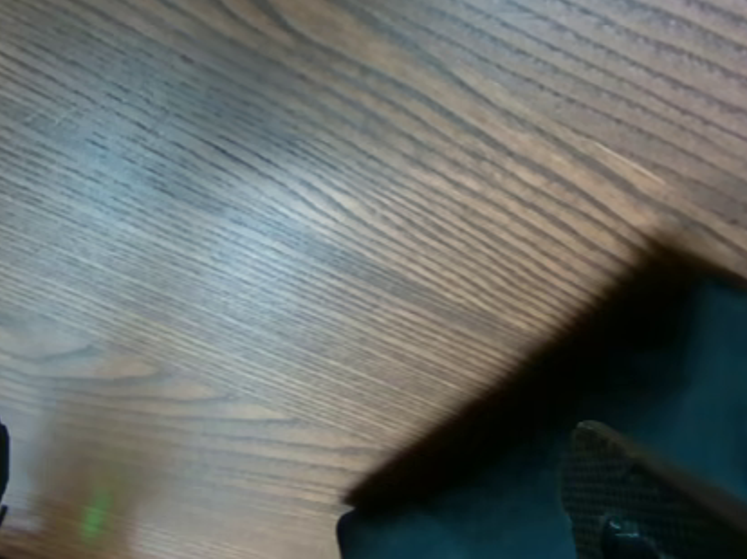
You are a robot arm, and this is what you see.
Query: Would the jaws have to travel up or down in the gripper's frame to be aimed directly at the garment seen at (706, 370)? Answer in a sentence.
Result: It's down in the gripper's frame.
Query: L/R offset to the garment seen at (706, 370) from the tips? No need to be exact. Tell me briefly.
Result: Should be 14 cm right.
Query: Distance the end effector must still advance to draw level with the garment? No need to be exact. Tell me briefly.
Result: Roughly 9 cm.
